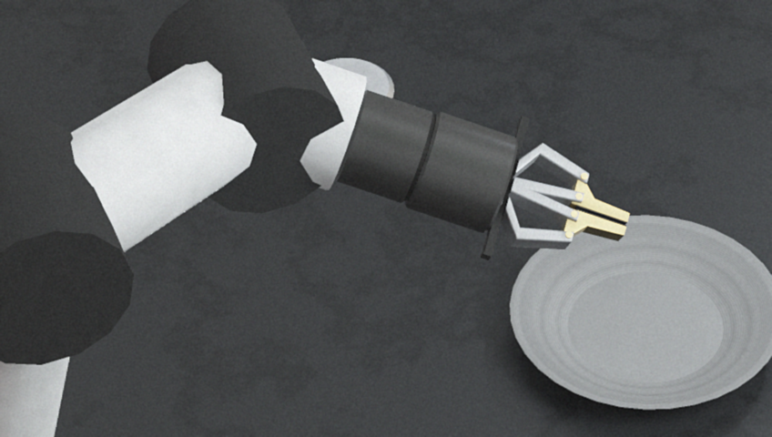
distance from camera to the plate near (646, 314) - 1.9 meters
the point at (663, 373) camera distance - 1.8 meters
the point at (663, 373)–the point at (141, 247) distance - 0.4 meters
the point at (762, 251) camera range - 1.9 meters
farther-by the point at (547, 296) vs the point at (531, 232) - 0.3 meters
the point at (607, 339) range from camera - 1.9 meters
